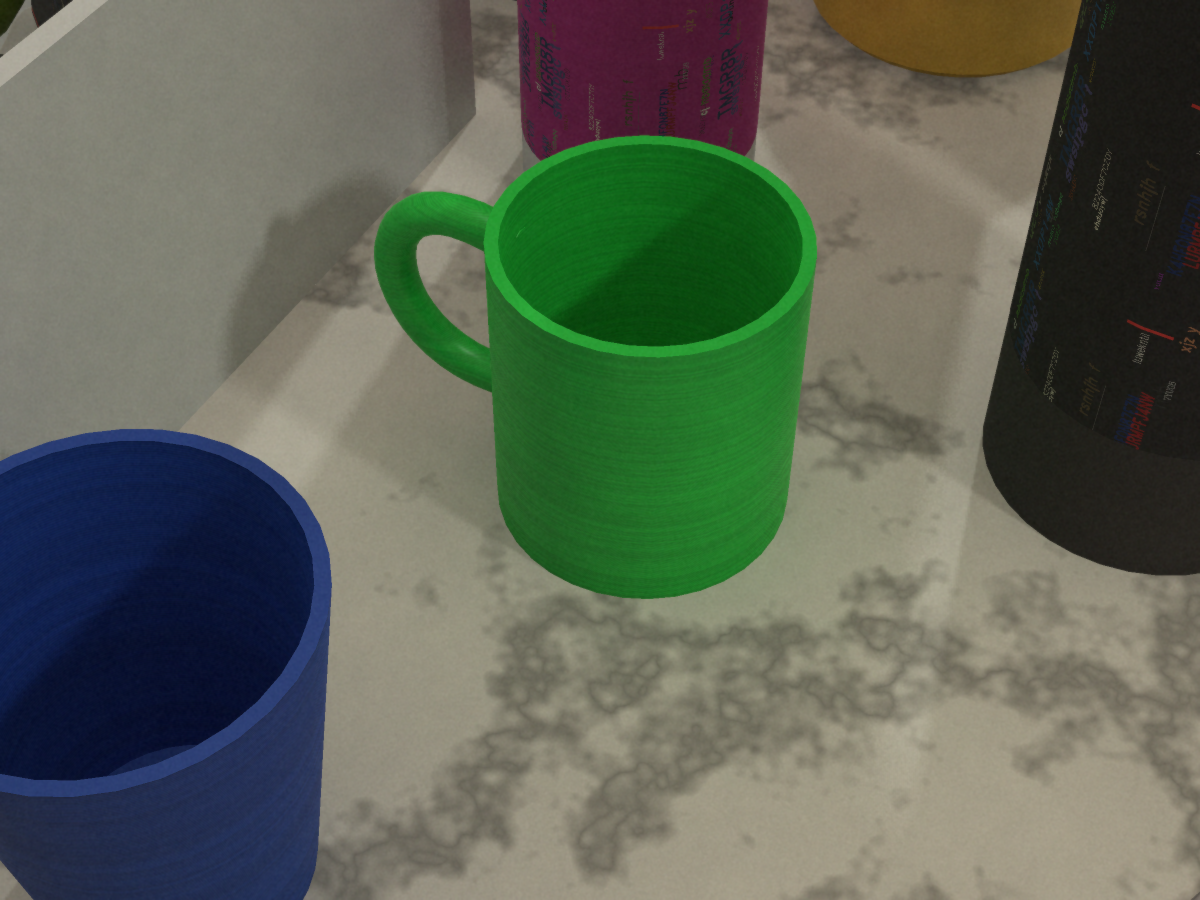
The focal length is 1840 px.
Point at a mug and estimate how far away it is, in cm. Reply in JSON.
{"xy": [615, 419], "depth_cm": 37.9}
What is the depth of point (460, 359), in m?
0.442
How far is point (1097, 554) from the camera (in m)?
0.428
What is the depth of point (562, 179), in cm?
40.9
